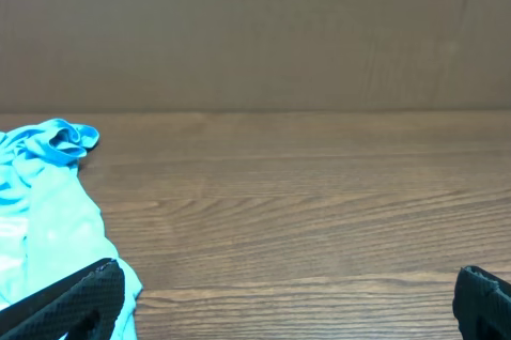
Prompt: how far the blue cloth at (26, 222) from gripper fingers
Reply in plain English.
Response: Distance from the fingertips to the blue cloth at (26, 222): 354 mm.

